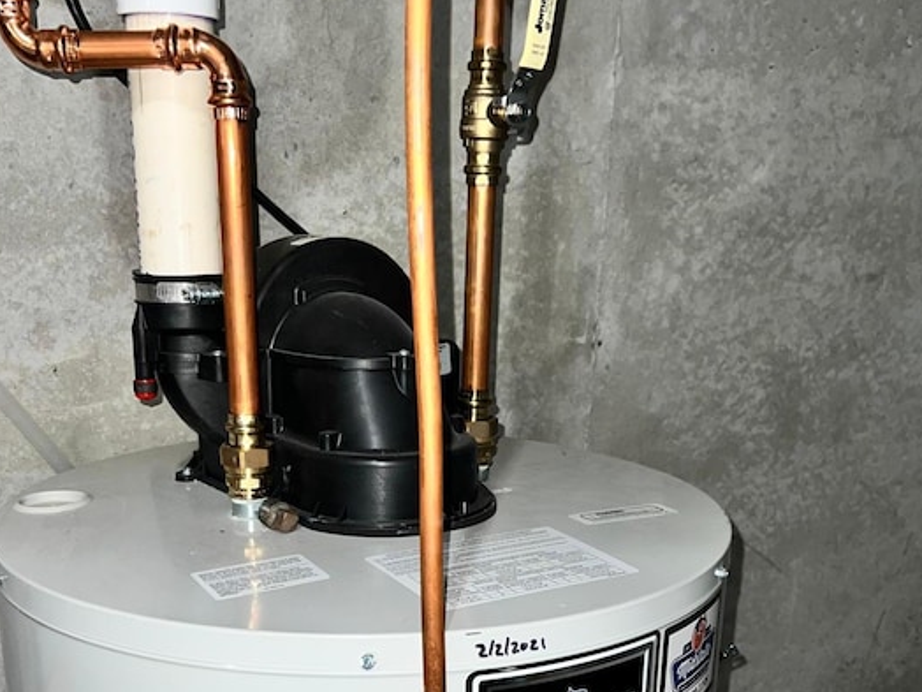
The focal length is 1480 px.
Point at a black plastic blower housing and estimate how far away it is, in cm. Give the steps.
Position in the image: (312, 386)
Opposite edges: (136, 277), (491, 513)
Size in pixels = √((491 − 136)² + (513 − 277)²) = 426 px
Physical size ≈ 29.7 cm
Distance from the camera = focal length × physical size / size in pixels = 1480 × 29.7 / 426 = 103.2 cm
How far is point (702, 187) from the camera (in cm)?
139.9
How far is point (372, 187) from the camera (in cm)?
124.8
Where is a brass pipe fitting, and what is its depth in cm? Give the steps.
Position in the image: (484, 117)
Opposite edges: (481, 185), (486, 46)
Size in pixels = √((486 − 481)² + (185 − 46)²) = 139 px
Physical size ≈ 10.9 cm
Distance from the camera = focal length × physical size / size in pixels = 1480 × 10.9 / 139 = 116.1 cm
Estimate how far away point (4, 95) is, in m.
1.091
